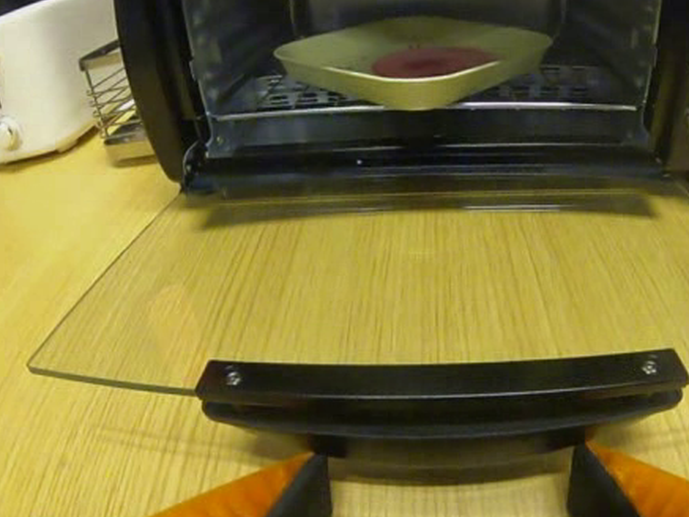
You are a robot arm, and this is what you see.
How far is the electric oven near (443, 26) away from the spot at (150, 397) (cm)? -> 30.9 cm
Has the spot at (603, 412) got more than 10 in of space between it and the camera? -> no
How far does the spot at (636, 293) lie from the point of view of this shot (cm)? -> 18.4 cm
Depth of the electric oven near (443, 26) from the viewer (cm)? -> 31.0 cm
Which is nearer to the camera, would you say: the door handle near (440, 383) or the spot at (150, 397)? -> the door handle near (440, 383)
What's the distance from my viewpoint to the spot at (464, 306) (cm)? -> 19.8 cm
